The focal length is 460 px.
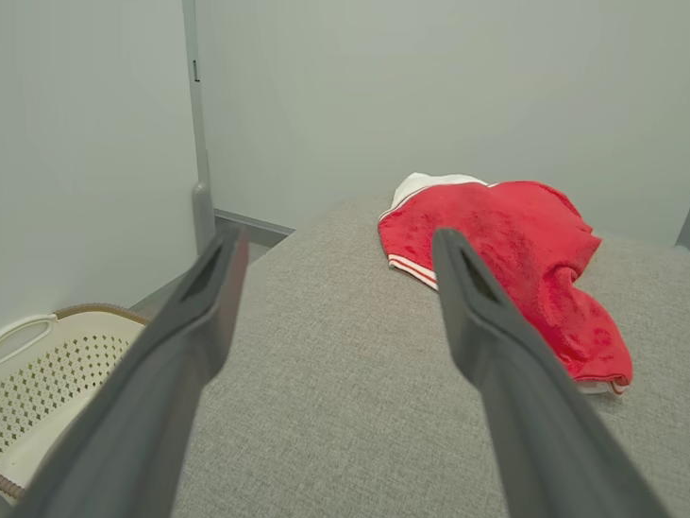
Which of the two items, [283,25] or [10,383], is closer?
[10,383]

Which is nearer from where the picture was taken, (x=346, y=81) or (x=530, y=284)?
(x=530, y=284)

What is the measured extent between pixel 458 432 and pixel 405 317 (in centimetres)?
9.9

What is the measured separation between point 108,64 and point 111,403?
65.7 centimetres

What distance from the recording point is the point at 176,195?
2.579 feet

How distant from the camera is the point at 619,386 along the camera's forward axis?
0.935 ft

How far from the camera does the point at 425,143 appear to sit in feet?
2.807

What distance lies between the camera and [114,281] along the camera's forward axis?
718mm

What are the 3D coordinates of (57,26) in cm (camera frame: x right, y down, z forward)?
(-34.3, -27.5, 50.7)

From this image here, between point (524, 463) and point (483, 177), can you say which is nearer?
point (524, 463)

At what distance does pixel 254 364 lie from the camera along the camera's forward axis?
0.315m

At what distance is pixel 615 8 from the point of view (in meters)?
0.653

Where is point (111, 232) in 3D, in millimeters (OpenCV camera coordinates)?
(-353, -41, 684)

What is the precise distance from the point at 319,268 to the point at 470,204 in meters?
0.141

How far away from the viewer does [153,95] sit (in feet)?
2.207

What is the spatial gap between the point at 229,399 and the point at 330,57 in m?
0.726

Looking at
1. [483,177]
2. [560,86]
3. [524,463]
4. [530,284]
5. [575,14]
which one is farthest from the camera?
[483,177]

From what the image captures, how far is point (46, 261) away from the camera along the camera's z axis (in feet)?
1.966

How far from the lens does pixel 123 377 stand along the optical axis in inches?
2.66

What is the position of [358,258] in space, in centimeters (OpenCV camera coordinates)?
(1.2, -0.1, 42.9)

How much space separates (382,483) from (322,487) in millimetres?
31

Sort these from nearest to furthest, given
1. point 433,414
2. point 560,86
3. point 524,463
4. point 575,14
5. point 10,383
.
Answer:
point 524,463 < point 433,414 < point 10,383 < point 575,14 < point 560,86
